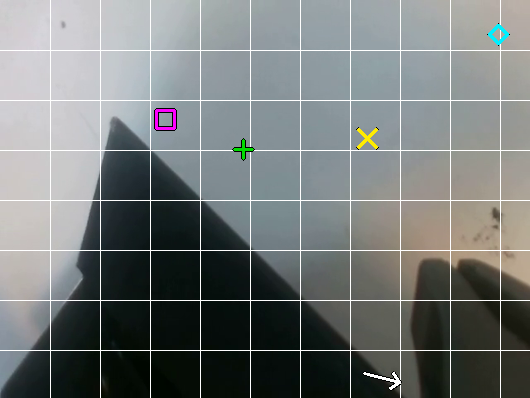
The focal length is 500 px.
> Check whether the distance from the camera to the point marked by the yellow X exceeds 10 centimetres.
yes
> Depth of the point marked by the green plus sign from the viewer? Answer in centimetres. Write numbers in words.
nineteen centimetres
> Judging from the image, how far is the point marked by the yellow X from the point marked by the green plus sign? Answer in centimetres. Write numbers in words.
five centimetres
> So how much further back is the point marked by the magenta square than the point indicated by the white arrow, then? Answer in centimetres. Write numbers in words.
three centimetres
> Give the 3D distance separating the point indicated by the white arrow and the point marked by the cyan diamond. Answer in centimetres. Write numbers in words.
twelve centimetres
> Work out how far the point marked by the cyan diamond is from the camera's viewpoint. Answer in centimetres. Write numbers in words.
sixteen centimetres
